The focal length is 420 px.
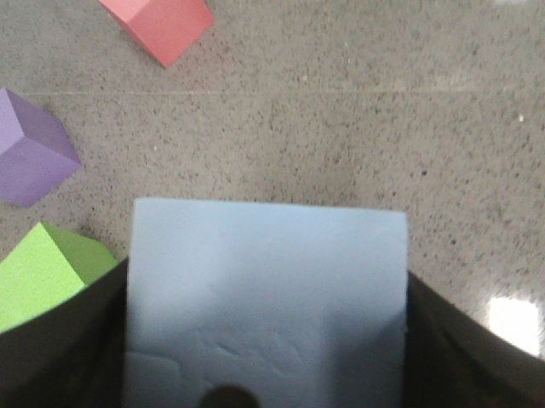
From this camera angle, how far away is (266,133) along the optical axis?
0.315 m

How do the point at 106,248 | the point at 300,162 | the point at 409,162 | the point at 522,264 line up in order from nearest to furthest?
the point at 522,264 < the point at 409,162 < the point at 300,162 < the point at 106,248

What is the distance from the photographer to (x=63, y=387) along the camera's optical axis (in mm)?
66

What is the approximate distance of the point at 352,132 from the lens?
0.294 m

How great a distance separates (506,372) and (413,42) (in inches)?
11.15

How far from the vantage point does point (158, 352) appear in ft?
0.279

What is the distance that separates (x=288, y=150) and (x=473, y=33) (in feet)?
0.500

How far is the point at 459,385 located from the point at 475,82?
0.838 feet

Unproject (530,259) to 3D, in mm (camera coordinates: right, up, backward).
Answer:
(143, -41, -234)

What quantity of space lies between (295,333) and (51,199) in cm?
33.4

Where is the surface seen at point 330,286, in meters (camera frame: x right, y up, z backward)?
(0.012, -0.021, -0.086)

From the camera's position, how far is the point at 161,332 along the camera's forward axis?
0.085 metres

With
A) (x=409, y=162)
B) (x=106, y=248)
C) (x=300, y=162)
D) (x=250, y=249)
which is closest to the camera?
(x=250, y=249)

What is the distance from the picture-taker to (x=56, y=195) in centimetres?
35.7

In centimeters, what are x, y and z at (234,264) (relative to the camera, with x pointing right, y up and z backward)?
(-0.8, -1.7, -8.7)

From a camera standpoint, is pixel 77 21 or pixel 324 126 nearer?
pixel 324 126

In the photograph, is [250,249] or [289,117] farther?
[289,117]

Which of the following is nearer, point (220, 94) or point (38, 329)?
point (38, 329)

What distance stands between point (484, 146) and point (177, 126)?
8.95 inches

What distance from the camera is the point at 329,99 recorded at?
12.20 inches

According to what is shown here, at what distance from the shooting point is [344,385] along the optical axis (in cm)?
8.5

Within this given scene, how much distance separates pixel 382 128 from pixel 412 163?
33mm

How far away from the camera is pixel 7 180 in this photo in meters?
0.329
